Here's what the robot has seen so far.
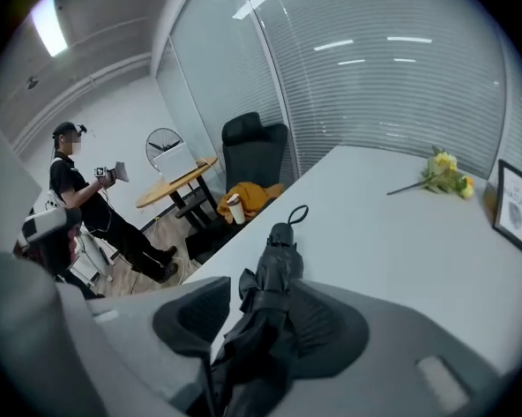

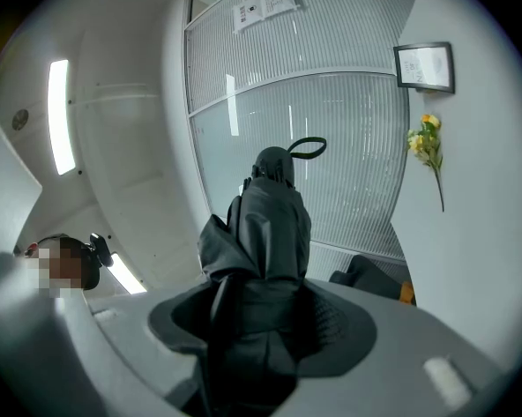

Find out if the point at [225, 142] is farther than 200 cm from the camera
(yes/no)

No

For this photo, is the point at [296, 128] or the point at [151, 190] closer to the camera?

The point at [296, 128]

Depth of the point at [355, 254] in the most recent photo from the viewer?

81.1 cm

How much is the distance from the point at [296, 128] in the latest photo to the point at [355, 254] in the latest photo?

94.0 cm

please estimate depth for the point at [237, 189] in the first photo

83.0 cm

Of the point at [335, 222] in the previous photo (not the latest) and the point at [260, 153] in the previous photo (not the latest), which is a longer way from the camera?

The point at [260, 153] in the previous photo (not the latest)

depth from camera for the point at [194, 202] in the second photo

172.3 cm

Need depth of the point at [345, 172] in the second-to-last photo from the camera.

39.5 cm

